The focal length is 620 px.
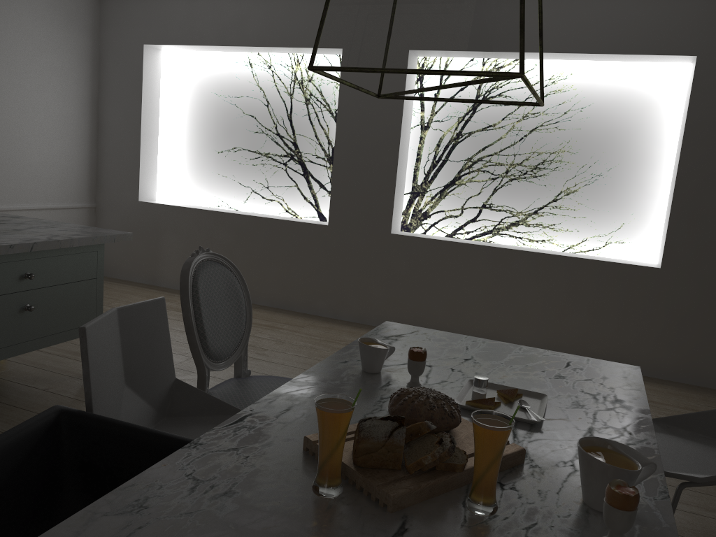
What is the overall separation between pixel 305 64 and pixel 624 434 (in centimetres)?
417

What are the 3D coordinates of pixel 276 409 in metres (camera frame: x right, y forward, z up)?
(-0.18, 1.40, -0.32)

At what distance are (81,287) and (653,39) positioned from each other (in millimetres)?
3458

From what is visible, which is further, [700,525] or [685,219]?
[685,219]

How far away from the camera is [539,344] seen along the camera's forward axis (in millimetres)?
4137

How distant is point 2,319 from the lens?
2498 millimetres

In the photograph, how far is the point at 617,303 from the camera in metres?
3.93

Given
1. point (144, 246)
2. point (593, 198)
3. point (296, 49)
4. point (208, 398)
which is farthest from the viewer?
point (144, 246)

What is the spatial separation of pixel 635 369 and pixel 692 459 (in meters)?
0.32

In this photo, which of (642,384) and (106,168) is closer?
(642,384)

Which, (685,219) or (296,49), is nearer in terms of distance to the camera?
(685,219)

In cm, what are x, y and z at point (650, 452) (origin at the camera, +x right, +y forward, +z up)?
(64, 135, -40)

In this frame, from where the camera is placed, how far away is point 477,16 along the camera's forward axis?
81 cm

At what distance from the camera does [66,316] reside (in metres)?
2.81

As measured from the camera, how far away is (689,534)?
2.12 metres

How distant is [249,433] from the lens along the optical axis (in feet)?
4.15

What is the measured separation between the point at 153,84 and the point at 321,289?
2.26 metres

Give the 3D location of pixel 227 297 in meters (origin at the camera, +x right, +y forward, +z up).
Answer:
(-0.44, 2.08, -0.10)

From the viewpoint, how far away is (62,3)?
4.75 metres

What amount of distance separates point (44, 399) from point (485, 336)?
2.73 metres

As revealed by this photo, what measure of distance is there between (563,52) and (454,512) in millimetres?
3519

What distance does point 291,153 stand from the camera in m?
5.08

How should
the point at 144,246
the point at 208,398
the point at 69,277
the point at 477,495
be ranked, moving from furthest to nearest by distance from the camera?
the point at 144,246
the point at 69,277
the point at 208,398
the point at 477,495
